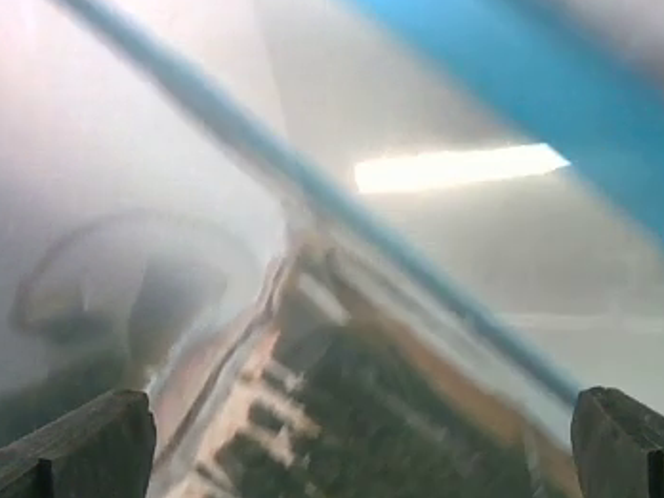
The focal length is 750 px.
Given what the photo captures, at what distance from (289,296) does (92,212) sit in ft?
0.276

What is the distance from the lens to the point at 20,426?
0.392 metres

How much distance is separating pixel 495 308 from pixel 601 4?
0.084 meters

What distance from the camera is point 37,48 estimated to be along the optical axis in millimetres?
254

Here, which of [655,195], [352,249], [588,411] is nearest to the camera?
[588,411]

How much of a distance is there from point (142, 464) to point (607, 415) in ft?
0.286

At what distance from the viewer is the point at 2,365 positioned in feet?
1.218

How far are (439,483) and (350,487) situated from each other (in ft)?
0.133

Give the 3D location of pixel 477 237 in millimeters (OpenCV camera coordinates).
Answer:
(39, -3, 199)

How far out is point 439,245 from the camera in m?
0.207

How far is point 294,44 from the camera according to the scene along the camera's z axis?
203 mm

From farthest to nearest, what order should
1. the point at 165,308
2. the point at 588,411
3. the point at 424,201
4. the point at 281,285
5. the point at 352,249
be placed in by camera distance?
the point at 165,308 > the point at 281,285 > the point at 352,249 > the point at 424,201 > the point at 588,411

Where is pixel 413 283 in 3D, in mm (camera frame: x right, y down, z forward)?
(24, 10, 218)

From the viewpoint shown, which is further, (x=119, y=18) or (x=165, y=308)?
(x=165, y=308)

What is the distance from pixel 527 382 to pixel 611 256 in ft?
0.163

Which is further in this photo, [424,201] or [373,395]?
[373,395]

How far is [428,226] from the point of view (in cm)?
20.6

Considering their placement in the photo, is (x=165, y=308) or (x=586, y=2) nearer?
(x=586, y=2)

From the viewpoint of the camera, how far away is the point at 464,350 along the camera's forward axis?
0.718ft

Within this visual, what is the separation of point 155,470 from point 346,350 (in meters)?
0.148

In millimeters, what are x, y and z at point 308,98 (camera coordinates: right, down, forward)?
(-6, -40, 208)

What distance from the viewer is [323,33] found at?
197 millimetres

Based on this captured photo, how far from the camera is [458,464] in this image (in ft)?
0.795
